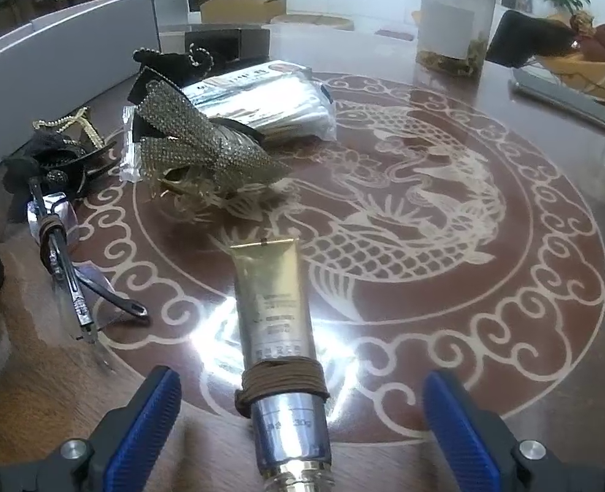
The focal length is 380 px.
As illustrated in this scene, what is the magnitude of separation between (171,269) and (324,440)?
11.5 centimetres

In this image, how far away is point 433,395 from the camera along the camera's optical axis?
0.346 ft

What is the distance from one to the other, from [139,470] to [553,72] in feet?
6.854

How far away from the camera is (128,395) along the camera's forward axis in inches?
5.13

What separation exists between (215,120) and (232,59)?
15.6 cm

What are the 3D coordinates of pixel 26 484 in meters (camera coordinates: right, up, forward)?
(-0.060, -0.050, 0.053)

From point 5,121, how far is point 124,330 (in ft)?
0.928

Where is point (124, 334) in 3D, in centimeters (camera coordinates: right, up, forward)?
(-7.9, -3.8, 15.1)

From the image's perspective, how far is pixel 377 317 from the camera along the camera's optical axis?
6.18 inches

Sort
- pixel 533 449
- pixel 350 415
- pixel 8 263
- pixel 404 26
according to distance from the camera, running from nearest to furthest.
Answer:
1. pixel 533 449
2. pixel 350 415
3. pixel 8 263
4. pixel 404 26

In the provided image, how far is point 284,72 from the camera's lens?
28.9 cm

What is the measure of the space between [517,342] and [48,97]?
43.5 cm

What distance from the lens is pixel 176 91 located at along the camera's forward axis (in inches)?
6.33

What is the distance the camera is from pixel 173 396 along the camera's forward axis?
0.351 ft

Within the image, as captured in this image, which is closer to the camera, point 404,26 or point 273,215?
point 273,215

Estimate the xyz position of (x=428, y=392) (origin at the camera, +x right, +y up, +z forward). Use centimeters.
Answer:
(4.0, -4.6, 10.9)

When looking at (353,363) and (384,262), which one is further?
(384,262)

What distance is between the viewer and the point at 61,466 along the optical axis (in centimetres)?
5.8

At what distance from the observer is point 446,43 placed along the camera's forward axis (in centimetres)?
36.2

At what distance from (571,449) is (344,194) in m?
0.177

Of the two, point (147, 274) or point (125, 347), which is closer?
point (125, 347)

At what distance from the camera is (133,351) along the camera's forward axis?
145 mm

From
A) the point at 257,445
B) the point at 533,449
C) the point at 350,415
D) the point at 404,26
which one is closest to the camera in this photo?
the point at 533,449
